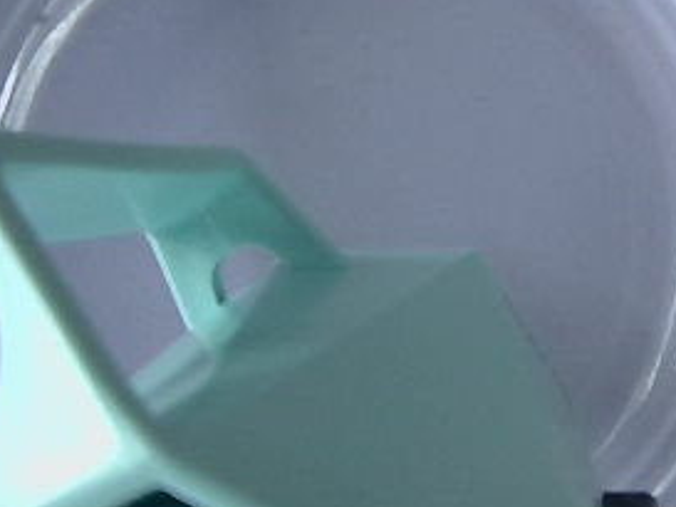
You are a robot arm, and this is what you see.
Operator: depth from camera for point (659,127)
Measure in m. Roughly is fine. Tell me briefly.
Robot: Point (659,127) appears at a camera distance of 0.23 metres.
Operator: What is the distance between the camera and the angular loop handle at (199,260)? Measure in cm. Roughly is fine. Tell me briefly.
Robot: Looking through the camera, the angular loop handle at (199,260) is about 24 centimetres away.
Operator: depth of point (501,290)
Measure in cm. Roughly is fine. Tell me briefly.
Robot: The camera sees point (501,290) at a depth of 24 centimetres.
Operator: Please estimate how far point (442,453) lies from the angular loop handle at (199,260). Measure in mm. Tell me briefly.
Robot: Between point (442,453) and the angular loop handle at (199,260), the distance is 86 millimetres.
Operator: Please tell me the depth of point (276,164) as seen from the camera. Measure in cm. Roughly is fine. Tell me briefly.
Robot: Looking through the camera, point (276,164) is about 24 centimetres away.
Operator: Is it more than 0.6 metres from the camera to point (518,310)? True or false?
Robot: False.
